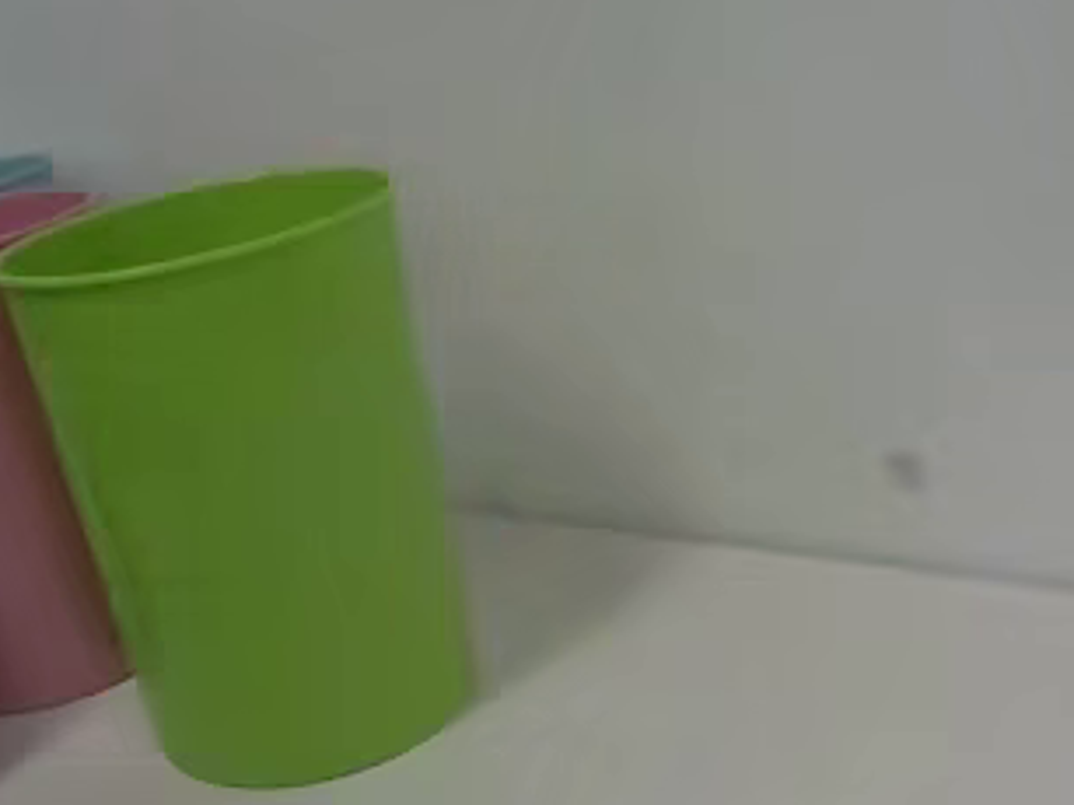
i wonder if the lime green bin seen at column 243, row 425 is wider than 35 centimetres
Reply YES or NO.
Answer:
NO
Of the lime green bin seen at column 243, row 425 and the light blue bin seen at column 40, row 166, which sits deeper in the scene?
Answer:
light blue bin
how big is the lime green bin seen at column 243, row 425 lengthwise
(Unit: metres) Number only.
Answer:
0.256
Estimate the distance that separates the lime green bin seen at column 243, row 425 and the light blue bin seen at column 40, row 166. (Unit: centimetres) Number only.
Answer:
37.1
